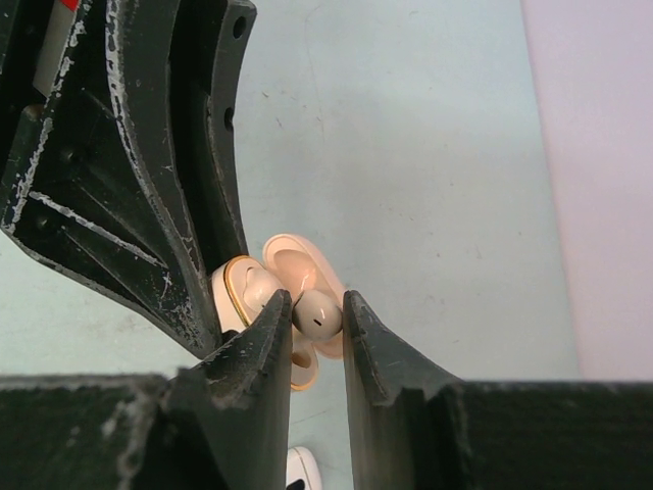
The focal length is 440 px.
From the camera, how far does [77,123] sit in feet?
0.429

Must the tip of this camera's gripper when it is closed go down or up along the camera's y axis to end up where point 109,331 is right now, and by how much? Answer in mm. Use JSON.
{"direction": "down", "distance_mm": 51}

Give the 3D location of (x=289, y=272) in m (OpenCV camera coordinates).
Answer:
(-0.014, 0.010, 0.162)

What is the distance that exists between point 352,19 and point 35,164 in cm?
47.0

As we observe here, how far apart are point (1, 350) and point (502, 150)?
2.003 feet

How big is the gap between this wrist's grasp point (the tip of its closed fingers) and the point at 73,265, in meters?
0.086

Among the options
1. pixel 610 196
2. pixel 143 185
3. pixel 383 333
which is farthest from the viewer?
pixel 610 196

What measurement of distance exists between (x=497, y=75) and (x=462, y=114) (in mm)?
111

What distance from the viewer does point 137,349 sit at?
0.353 metres

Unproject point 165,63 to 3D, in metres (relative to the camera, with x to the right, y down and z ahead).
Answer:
(-0.047, -0.053, 0.127)

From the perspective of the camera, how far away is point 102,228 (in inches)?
5.74

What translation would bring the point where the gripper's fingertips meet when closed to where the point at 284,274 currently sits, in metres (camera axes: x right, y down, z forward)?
(-0.012, -0.007, 0.013)

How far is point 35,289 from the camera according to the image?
12.73 inches

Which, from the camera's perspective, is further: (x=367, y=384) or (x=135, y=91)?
(x=135, y=91)

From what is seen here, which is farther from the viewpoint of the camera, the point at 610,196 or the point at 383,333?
the point at 610,196

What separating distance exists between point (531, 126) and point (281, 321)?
2.178 feet

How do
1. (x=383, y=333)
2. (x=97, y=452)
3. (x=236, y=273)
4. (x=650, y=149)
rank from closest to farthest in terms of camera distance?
(x=97, y=452), (x=383, y=333), (x=236, y=273), (x=650, y=149)

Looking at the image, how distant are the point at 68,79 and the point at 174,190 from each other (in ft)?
0.138

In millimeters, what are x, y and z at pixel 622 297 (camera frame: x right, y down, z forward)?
(398, 70, 590)

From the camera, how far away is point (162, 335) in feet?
1.195

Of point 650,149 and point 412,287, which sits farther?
point 650,149

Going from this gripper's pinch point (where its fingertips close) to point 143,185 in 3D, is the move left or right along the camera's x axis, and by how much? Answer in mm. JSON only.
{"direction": "left", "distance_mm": 51}

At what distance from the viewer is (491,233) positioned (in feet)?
1.917

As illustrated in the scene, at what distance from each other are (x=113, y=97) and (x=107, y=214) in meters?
0.046

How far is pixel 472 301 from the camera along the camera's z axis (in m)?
0.550

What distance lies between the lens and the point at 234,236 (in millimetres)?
170

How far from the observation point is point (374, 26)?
1.746ft
